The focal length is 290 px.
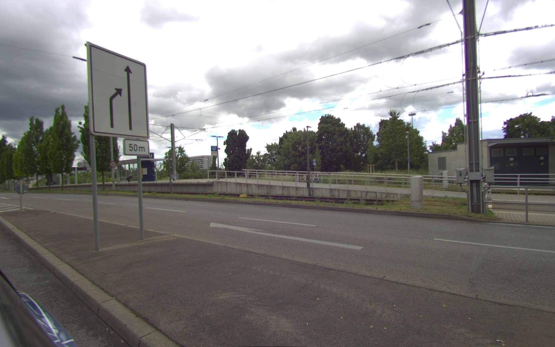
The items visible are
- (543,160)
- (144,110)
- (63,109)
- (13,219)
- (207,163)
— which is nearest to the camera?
(144,110)

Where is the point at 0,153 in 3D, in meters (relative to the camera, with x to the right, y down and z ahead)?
(-55.05, -3.80, 58.22)

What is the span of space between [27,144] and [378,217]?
48.9 metres

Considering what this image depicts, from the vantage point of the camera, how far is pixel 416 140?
35412 millimetres

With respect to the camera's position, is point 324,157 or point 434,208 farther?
point 324,157

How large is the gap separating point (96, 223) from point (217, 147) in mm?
20490

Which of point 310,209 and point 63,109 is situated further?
point 63,109

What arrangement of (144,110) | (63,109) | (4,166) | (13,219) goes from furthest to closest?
(4,166) → (63,109) → (13,219) → (144,110)

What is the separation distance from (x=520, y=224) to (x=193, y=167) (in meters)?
50.0

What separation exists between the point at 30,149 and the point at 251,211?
43717 mm

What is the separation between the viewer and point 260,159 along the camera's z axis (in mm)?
44834

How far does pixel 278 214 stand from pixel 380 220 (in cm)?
352

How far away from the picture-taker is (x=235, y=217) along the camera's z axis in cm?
1011

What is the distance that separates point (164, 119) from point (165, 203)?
416 inches

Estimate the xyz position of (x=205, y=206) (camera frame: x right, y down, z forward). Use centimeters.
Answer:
(-324, 155, 1372)

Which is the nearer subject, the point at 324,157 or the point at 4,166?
the point at 324,157

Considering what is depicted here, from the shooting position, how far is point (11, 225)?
7977 millimetres

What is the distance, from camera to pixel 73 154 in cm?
3466

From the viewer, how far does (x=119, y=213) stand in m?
11.7

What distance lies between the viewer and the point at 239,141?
5919 centimetres

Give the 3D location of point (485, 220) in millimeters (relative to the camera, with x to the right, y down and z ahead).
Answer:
(6214, 1356, 8440)

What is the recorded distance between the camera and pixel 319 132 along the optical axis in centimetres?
4566

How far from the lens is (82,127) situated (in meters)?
26.9
